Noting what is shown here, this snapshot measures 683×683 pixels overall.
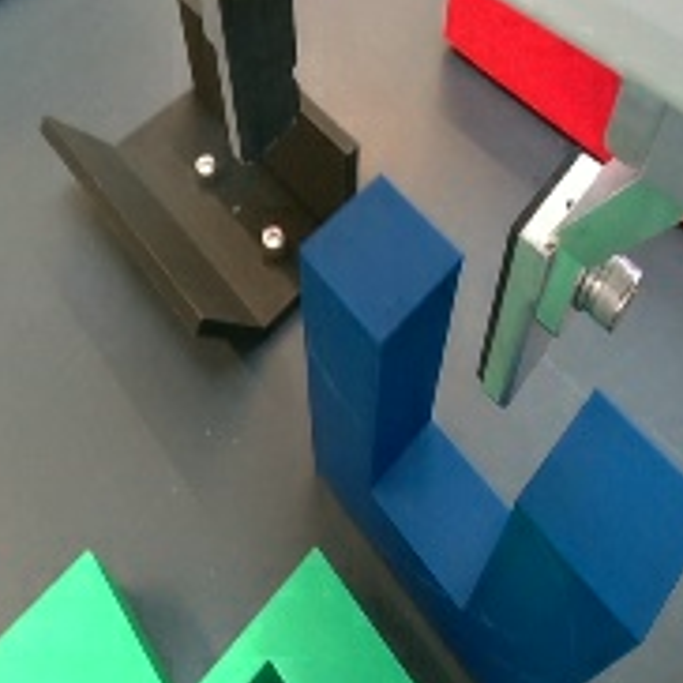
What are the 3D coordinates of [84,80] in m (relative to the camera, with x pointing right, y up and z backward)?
(-0.146, 0.111, -0.334)

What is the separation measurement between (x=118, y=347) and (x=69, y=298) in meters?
0.034

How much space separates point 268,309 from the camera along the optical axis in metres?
0.256

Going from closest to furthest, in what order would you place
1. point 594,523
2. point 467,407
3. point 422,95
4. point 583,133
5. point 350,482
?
1. point 594,523
2. point 350,482
3. point 467,407
4. point 583,133
5. point 422,95

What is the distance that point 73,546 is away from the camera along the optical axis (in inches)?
8.63

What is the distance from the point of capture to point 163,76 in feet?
1.096

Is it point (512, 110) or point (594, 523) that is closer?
point (594, 523)

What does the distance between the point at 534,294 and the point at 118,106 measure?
277 mm

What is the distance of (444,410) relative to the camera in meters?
0.242

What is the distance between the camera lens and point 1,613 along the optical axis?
0.209 meters

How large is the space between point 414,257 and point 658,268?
0.181 metres

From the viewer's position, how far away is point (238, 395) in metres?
0.246

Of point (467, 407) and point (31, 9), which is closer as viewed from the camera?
point (467, 407)

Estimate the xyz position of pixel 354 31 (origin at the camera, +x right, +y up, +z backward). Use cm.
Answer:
(0.8, 13.8, -35.0)

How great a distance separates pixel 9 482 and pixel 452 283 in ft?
0.611

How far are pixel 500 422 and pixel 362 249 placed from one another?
117 millimetres

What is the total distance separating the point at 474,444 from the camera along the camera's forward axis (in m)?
0.236

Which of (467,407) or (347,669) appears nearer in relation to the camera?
(347,669)

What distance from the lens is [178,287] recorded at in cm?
22.3

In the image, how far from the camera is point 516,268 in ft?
0.386

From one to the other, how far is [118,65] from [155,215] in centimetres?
11.6

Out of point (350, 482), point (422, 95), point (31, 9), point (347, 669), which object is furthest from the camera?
point (31, 9)

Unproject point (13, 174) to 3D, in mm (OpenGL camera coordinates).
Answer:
(-170, 65, -302)
